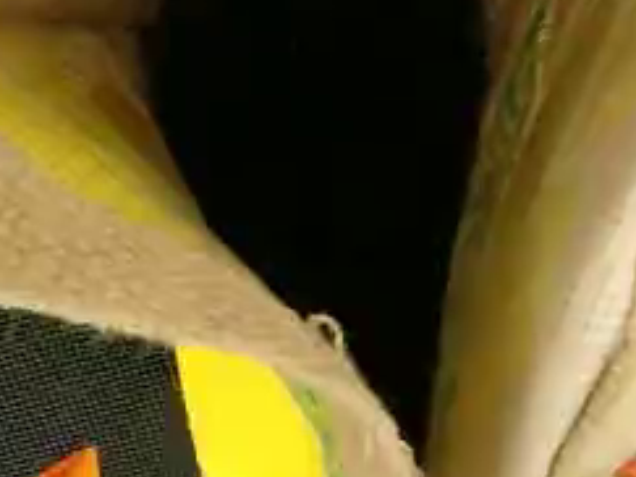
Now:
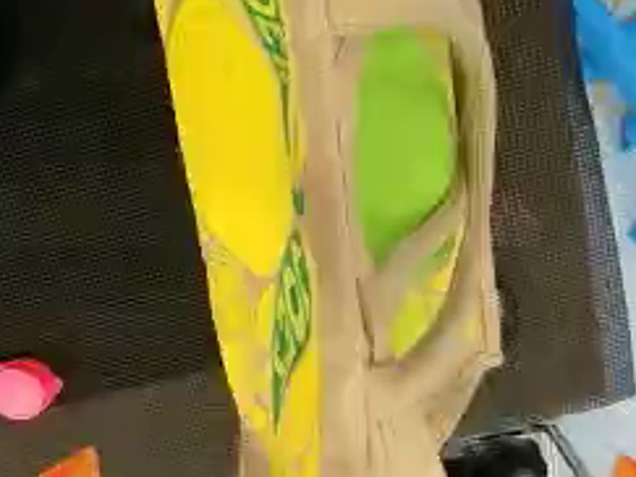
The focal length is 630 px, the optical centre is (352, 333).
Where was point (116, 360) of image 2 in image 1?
out of view
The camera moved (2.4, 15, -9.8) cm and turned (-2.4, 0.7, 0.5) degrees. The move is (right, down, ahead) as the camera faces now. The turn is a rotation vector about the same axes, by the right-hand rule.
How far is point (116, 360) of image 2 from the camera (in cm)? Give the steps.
Same point in image 1: out of view, so can't triangulate
Depth by eye ≈ 54.4 cm
